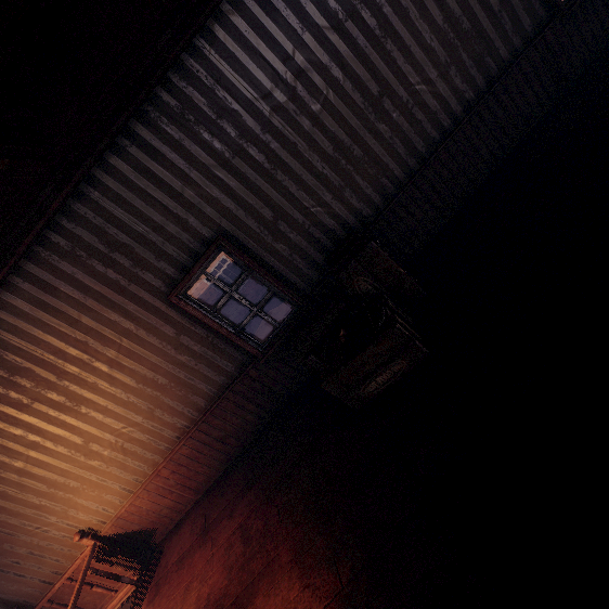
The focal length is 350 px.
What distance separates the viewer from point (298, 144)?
13.6ft

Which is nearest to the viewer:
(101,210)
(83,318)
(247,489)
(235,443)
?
(101,210)

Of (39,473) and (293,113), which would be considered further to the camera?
(39,473)

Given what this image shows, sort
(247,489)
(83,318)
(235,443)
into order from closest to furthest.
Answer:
(83,318), (247,489), (235,443)

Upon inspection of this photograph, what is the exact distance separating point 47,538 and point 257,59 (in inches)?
280

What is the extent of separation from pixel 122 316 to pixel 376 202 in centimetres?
360

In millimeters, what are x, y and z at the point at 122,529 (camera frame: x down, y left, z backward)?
(3409, 2749, -5577)

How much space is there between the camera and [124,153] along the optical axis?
151 inches

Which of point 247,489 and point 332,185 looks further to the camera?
point 247,489

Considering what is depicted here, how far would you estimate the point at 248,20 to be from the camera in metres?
3.62

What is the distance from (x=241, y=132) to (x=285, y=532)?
445 cm

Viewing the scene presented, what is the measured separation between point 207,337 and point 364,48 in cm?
409

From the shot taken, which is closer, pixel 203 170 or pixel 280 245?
pixel 203 170

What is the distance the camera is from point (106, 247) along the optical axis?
13.6ft

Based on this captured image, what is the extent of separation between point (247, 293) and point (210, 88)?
1226cm

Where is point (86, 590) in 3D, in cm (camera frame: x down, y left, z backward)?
(448, 342, -584)

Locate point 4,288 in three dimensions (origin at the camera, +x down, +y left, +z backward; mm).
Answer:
(-191, 3391, -4103)

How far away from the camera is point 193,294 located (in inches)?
595

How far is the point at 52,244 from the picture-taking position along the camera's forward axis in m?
4.03

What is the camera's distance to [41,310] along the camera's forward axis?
426 cm

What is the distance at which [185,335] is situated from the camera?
4.72m

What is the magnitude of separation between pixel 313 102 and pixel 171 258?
2.55 meters

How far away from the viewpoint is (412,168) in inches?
178
